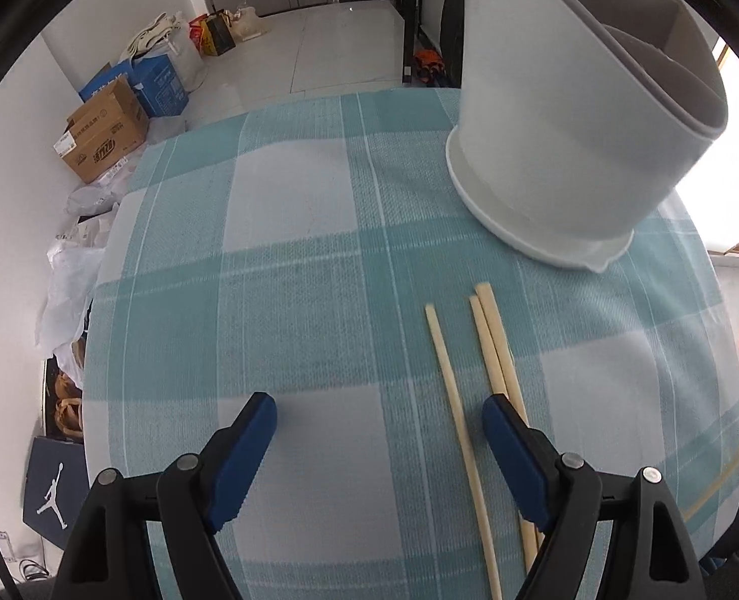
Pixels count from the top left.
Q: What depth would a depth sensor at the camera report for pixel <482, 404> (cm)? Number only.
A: 11.2
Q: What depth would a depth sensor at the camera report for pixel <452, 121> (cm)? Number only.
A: 17.7
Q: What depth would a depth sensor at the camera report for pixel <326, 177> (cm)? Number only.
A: 15.9
